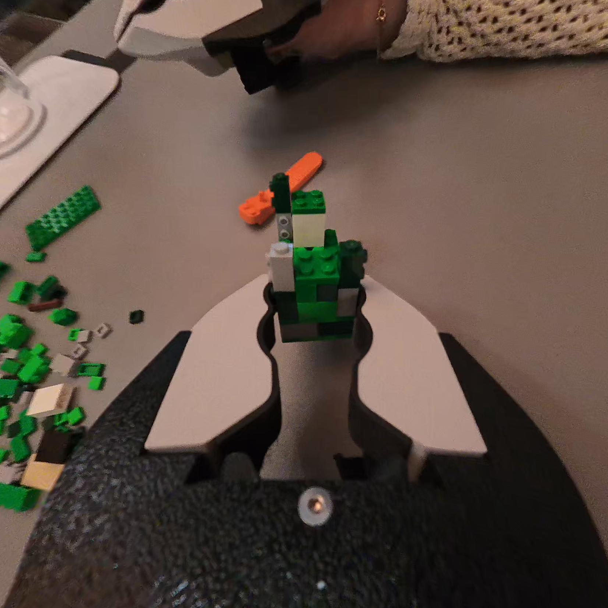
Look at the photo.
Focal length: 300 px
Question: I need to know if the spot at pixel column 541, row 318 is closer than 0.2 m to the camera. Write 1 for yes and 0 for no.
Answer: 1

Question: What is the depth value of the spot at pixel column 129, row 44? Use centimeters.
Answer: Roughly 18.2 cm.

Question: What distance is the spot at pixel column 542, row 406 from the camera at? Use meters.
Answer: The camera is 0.135 m from the spot at pixel column 542, row 406.

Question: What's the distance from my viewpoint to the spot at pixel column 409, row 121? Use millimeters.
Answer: Around 215 mm.

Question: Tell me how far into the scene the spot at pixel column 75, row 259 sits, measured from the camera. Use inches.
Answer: 9.4 in, roughly.

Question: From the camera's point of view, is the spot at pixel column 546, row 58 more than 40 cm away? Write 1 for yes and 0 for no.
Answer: 0

